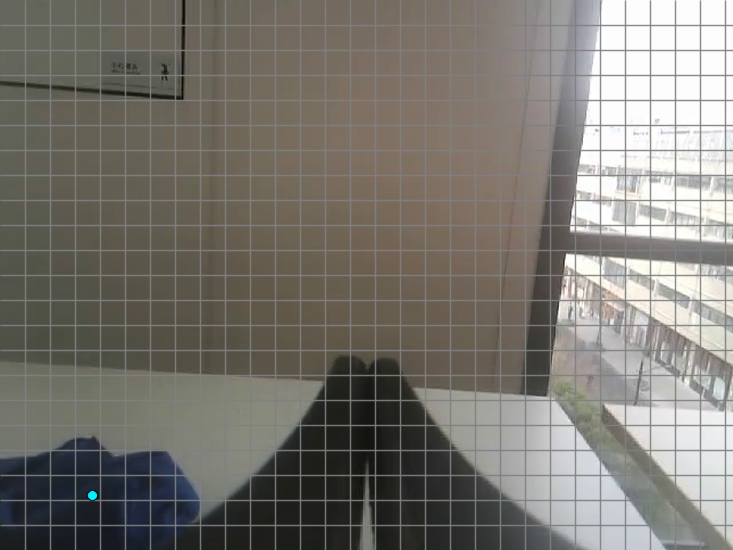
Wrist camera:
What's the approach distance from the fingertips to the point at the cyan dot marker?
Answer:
204 millimeters from the fingertips.
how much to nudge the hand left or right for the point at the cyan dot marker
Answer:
For the point at the cyan dot marker: 182 millimeters to the left.
